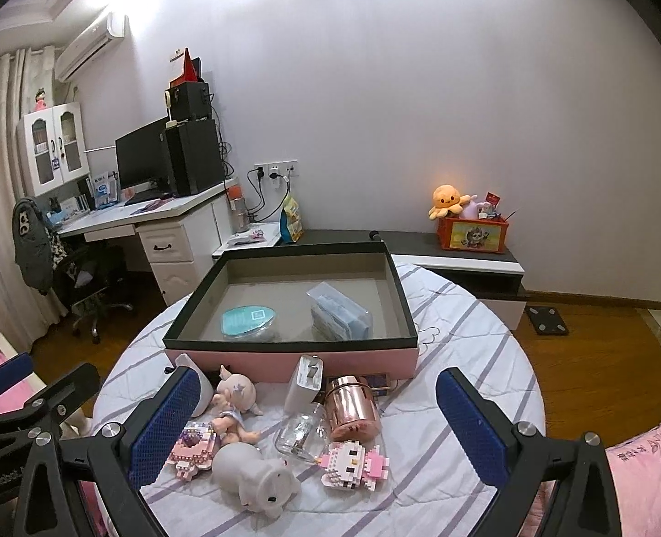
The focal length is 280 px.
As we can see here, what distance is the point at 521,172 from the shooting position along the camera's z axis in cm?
118.2

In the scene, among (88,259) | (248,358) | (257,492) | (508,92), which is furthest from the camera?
(88,259)

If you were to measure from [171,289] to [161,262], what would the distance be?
0.513ft

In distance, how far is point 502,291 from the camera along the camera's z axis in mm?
1114

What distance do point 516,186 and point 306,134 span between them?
113.2 cm

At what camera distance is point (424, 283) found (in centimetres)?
43.9

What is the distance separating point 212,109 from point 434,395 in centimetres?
164.3

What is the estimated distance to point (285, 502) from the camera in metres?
0.17

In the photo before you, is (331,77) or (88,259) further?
(88,259)

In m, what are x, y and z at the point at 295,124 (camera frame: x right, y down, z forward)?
(-0.171, -0.740, 1.311)

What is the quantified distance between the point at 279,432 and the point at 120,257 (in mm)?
1956

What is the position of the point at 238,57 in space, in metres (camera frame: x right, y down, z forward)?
(-0.472, -1.157, 1.155)

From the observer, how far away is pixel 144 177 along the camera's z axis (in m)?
1.39

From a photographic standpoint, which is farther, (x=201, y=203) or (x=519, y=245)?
(x=519, y=245)

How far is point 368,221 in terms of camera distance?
1487 millimetres

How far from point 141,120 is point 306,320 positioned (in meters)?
1.93

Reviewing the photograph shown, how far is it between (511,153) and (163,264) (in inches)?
71.95

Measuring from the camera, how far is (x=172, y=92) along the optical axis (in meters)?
1.02

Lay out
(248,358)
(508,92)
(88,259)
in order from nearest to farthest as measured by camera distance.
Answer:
(248,358), (508,92), (88,259)

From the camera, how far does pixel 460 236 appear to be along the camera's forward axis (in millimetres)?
1210

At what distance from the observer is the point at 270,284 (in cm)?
46.6

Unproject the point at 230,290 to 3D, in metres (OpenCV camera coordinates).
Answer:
(-0.169, 0.036, 0.457)
